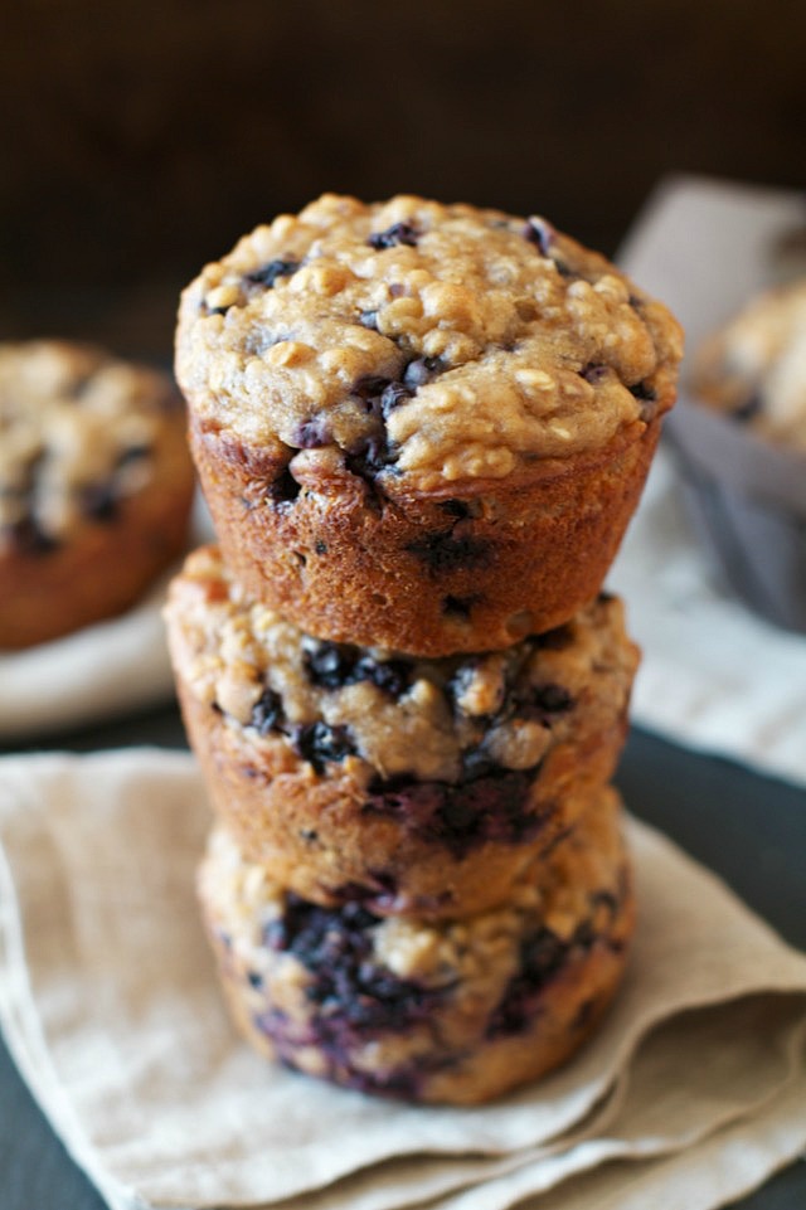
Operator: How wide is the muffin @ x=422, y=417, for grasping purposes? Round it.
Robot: about 7 centimetres
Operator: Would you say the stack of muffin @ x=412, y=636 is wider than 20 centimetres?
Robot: no
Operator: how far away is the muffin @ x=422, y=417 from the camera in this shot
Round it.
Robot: about 29 centimetres
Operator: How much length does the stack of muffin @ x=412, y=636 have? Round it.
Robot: about 13 centimetres
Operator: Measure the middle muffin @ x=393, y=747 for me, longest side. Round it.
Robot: about 7 centimetres
